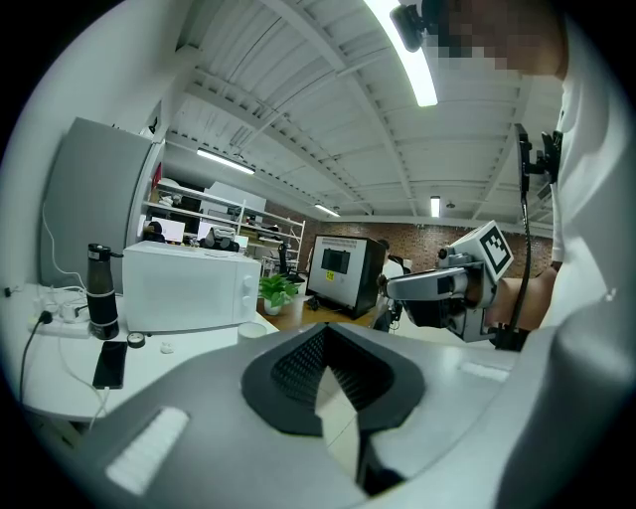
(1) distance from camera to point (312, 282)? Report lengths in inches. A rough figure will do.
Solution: 42 in.
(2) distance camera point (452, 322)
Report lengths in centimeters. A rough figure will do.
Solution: 17 cm.
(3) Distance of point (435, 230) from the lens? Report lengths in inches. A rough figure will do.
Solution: 153 in.
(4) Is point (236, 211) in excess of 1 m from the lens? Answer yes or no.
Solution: Yes.
